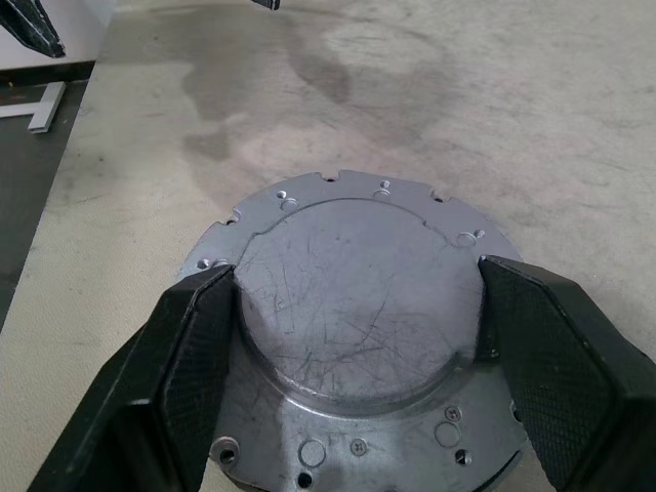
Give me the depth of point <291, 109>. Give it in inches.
7.5 inches.
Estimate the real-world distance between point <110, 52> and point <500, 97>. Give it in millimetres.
218 millimetres.
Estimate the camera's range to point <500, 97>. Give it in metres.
0.187 metres.
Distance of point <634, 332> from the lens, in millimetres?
117 millimetres.
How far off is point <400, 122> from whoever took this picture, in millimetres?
181 millimetres.
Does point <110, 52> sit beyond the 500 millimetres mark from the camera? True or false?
False.
